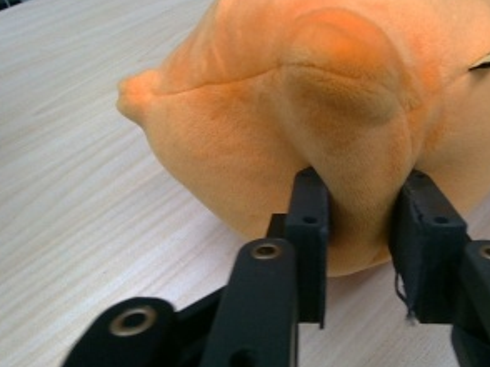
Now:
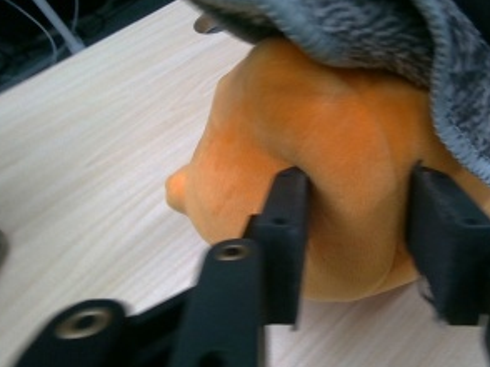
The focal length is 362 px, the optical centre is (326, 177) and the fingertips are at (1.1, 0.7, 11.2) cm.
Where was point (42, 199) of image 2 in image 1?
out of view
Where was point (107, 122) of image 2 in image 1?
[63, 70]
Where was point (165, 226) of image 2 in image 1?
[124, 178]
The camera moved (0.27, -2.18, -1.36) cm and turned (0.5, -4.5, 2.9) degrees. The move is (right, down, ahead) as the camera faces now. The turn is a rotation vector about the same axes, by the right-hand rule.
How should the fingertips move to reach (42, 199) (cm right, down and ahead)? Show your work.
In image 1: out of view, so can't triangulate
Estimated depth ≈ 24.6 cm
Right of the camera ≈ -19.5 cm
Down from the camera ≈ 1.5 cm
From the fingertips = (right, down, depth) - fingertips = (-19.5, 1.5, 24.6) - (1.1, 0.7, 11.2) = (-20.6, 0.8, 13.4) cm
Between the fingers? no
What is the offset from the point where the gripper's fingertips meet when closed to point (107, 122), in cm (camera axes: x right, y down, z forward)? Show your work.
In image 1: (63, 70)
Lens distortion: small
Corrected for the turn = (63, 70) rotated by (-0.5, 4.5, -2.9) degrees = (100, 91)
Parallax in y = 91 - 122 = -31 px
Pixels from centre = 91 - 177 = -86 px
Depth = (focal length · move down - pixels from centre · move ahead) / parallax = (362 · (-2.18) - (-86) · (-1.36)) / (-31) = (-789.16 - 116.96) / (-31) = -906.12 / (-31) = 29.2 cm
Right of the camera = (x - centre x) · depth / focal length = (107 - 326) · 29.2 / 362 = -17.7 cm
Down from the camera = (y - centre y) · depth / focal length = (122 - 177) · 29.2 / 362 = -4.4 cm
From the fingertips = (right, down, depth) - fingertips = (-17.7, -4.4, 29.2) - (1.1, 0.7, 11.2) = (-18.8, -5.1, 18.0) cm
Between the fingers? no
